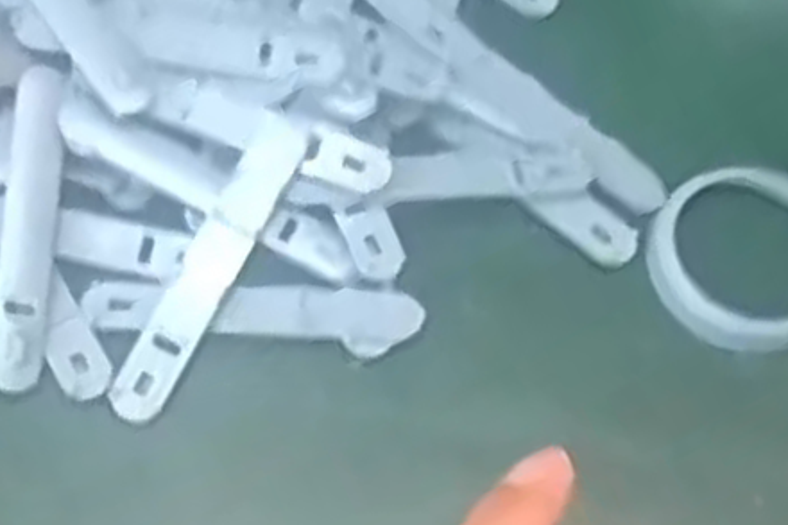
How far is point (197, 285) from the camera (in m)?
0.375
